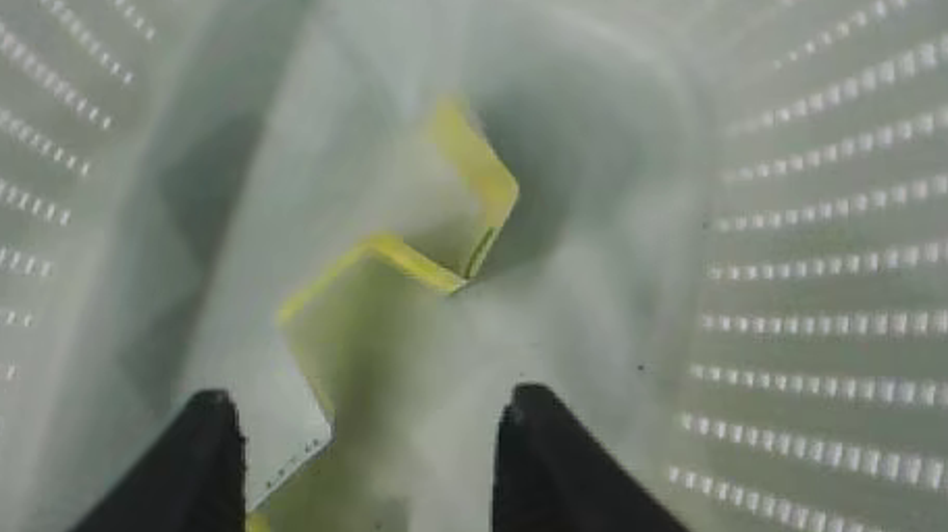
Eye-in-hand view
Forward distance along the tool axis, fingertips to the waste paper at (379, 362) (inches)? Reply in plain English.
The along-axis distance from the fingertips to the waste paper at (379, 362) works out to 3.2 in.

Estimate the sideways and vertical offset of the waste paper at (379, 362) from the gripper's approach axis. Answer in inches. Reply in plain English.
Aligning the claw with the waste paper at (379, 362) in the gripper's own frame takes 0.2 in to the right and 1.8 in down.

